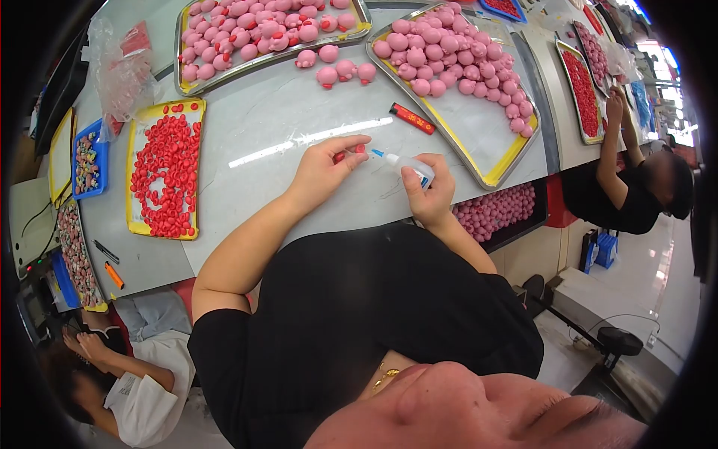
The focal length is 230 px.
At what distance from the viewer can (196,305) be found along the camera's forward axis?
25.6 centimetres

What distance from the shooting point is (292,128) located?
1.050 feet

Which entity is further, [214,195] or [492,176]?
[492,176]

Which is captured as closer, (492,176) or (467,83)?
(467,83)

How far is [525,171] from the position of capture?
405mm

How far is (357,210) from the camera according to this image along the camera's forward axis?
36.8 centimetres

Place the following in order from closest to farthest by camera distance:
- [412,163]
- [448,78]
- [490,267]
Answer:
1. [412,163]
2. [448,78]
3. [490,267]

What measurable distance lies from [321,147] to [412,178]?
0.12 m

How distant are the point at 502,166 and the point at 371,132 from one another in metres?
0.26

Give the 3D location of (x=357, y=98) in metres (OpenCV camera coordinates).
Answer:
(-0.005, -0.201, 0.326)

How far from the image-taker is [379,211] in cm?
37.6

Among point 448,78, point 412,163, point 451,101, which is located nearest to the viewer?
point 412,163

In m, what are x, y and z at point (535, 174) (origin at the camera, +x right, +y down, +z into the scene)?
(0.406, -0.116, 0.408)

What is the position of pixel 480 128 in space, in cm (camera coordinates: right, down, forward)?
(22.5, -17.9, 35.8)

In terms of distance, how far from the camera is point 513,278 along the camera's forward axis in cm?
157.7

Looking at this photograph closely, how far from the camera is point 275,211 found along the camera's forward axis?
0.952 feet

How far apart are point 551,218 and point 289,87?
1.32 m

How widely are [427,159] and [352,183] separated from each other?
0.426ft

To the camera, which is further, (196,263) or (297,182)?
(196,263)

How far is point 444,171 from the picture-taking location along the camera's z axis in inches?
10.52

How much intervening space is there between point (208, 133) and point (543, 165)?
27.71 inches

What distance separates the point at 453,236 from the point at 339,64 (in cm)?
32.1

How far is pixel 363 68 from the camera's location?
0.29 m
